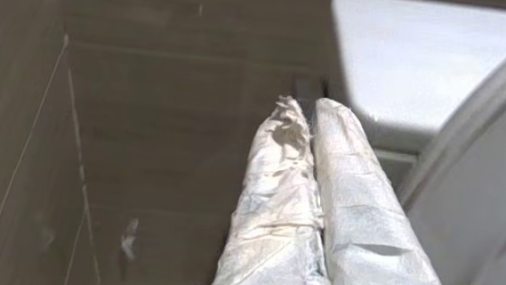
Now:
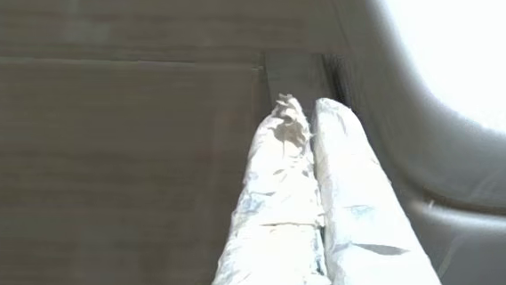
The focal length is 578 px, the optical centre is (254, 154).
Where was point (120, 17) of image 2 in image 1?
[202, 31]
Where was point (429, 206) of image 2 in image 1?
hidden
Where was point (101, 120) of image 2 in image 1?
[181, 91]
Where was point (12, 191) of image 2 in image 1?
[116, 131]
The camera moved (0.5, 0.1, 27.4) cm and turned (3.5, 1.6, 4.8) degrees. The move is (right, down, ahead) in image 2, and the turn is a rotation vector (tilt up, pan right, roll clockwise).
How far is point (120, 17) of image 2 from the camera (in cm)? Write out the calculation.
Same point in image 1: (202, 31)
Lens distortion: small
With the camera's turn undone = (202, 31) rotated by (-3.5, -1.6, -4.8) degrees = (178, 73)
Disparity in x = 178 - 120 = 58 px
Pixels from centre = 178 - 254 = -76 px
Depth = (focal length * move right - pixels from centre * move ahead) / disparity = (578 * 0.5 - (-76) * 27.4) / 58 = (289 - (-2082.4)) / 58 = 2371.4 / 58 = 40.9 cm
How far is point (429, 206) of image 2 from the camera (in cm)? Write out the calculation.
Same point in image 1: hidden, so can't triangulate
Depth: about 16.1 cm
